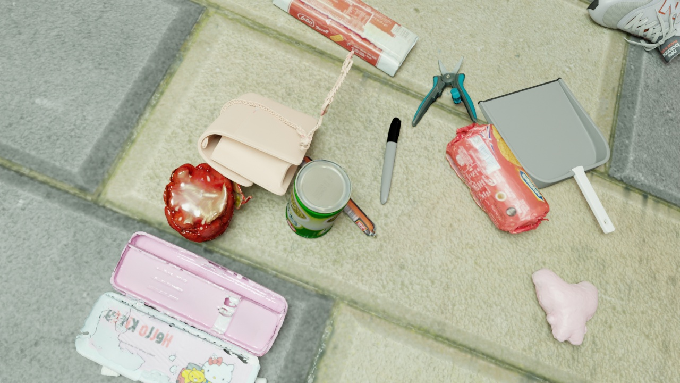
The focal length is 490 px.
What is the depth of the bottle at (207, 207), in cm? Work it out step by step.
Edges: (170, 177), (229, 224)
Actual span across the line of sight ≈ 9.0 cm
Span in the image = √((229 - 170)² + (224 - 177)²) = 75 px
Distance from the camera = focal length · actual span / span in the image = 490 · 9.0 / 75 = 58.8 cm
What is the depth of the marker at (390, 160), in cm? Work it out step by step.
Edges: (396, 117), (381, 204)
Actual span across the line of sight ≈ 12.5 cm
Span in the image = √((396 - 381)² + (204 - 117)²) = 88 px
Distance from the camera = focal length · actual span / span in the image = 490 · 12.5 / 88 = 69.6 cm
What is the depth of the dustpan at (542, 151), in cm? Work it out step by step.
Edges: (510, 92), (613, 231)
Actual span across the line of sight ≈ 26.4 cm
Span in the image = √((613 - 510)² + (231 - 92)²) = 173 px
Distance from the camera = focal length · actual span / span in the image = 490 · 26.4 / 173 = 74.8 cm
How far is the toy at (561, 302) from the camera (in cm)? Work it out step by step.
Edges: (535, 271), (580, 344)
Actual span across the line of sight ≈ 11.4 cm
Span in the image = √((580 - 535)² + (344 - 271)²) = 86 px
Distance from the camera = focal length · actual span / span in the image = 490 · 11.4 / 86 = 65.0 cm
